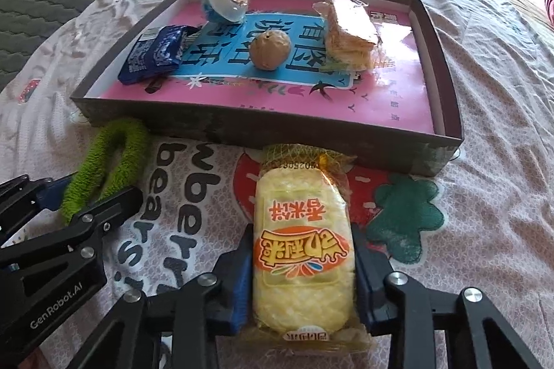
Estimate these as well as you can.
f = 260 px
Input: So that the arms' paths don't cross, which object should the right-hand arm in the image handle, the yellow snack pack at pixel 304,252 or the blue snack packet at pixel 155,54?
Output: the yellow snack pack
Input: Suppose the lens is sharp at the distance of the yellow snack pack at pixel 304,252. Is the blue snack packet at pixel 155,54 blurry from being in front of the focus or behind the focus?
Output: behind the focus
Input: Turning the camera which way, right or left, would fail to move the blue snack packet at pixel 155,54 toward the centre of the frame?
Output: right
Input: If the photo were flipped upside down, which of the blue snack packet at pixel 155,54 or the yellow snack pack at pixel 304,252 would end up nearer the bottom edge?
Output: the blue snack packet
